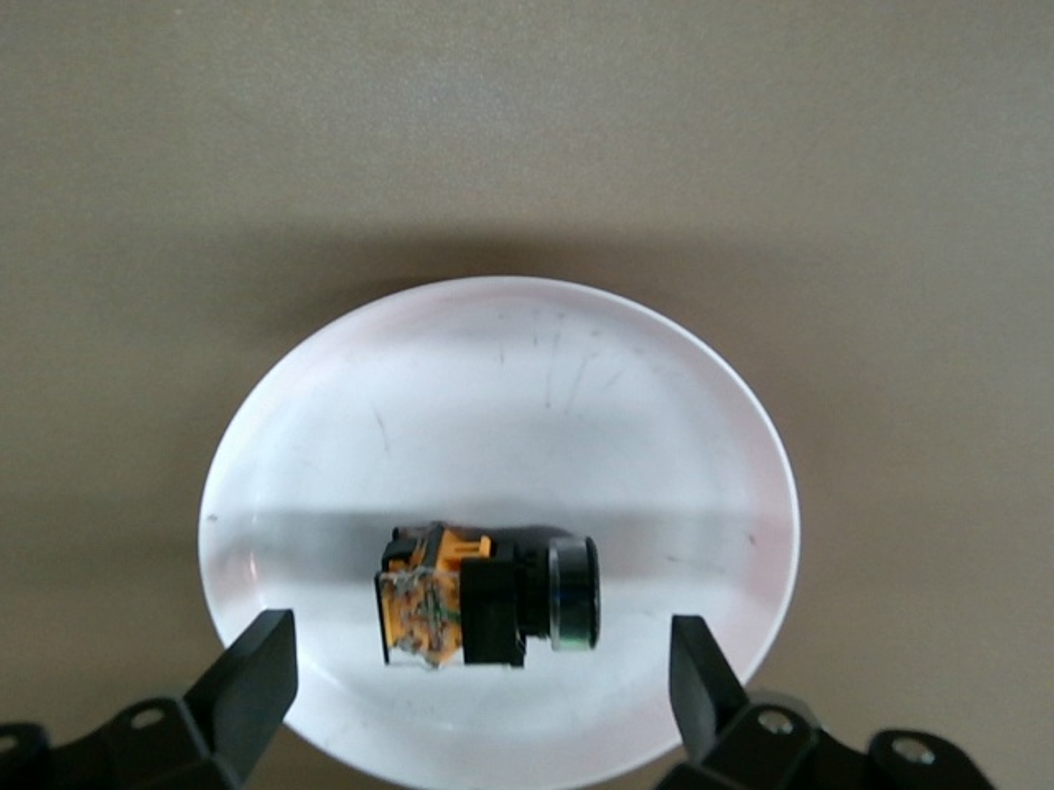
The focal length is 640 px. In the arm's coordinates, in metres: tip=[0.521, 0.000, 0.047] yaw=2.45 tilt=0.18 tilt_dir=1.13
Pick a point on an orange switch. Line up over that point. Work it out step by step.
Orange switch: at (489, 594)
Where the gripper would land: (489, 570)
Gap right in the image: about 0.000 m
Gap up in the image: about -0.006 m
Image right, in the arm's axes = (cos(yaw), sin(yaw)) = (cos(2.45), sin(2.45)) = (-0.770, 0.638)
Image up, in the arm's axes = (-sin(yaw), cos(yaw)) = (-0.638, -0.770)
Move = gap right * image right + gap up * image up = 0.000 * (-0.770, 0.638) + (-0.006) * (-0.638, -0.770) = (0.004, 0.005) m
Goal = tip + move = (0.521, 0.000) + (0.004, 0.005) = (0.525, 0.005) m
Length of the move = sqrt(0.004^2 + 0.005^2) = 0.006 m
Lined up before moving (within 0.02 m)? 0.006 < 0.02, so yes
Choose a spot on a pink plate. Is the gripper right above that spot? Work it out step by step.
Pink plate: at (496, 397)
Where the gripper would land: (489, 570)
Gap right in the image: about 0.004 m
Gap up in the image: about 0.047 m
Image right, in the arm's axes = (cos(yaw), sin(yaw)) = (cos(2.45), sin(2.45)) = (-0.770, 0.638)
Image up, in the arm's axes = (-sin(yaw), cos(yaw)) = (-0.638, -0.770)
Move = gap right * image right + gap up * image up = 0.004 * (-0.770, 0.638) + 0.047 * (-0.638, -0.770) = (-0.033, -0.034) m
Goal = tip + move = (0.521, 0.000) + (-0.033, -0.034) = (0.488, -0.034) m
Length of the move = sqrt((-0.033)^2 + (-0.034)^2) = 0.047 m
Lined up (within 0.02 m)? 0.047 >= 0.02, so no
